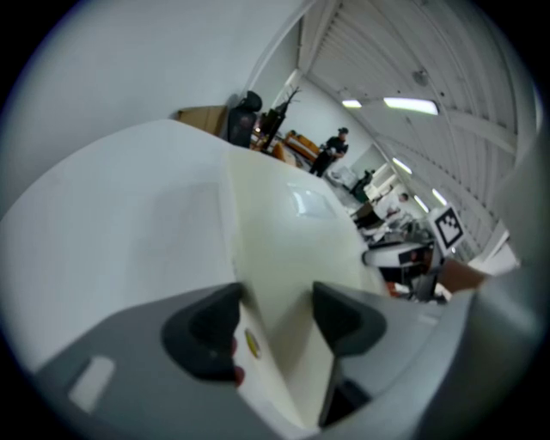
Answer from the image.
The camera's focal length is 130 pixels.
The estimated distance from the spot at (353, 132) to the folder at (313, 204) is 18.9 ft.
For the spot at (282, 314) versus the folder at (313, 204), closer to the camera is the spot at (282, 314).
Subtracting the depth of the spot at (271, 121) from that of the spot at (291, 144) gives 6.5 ft.
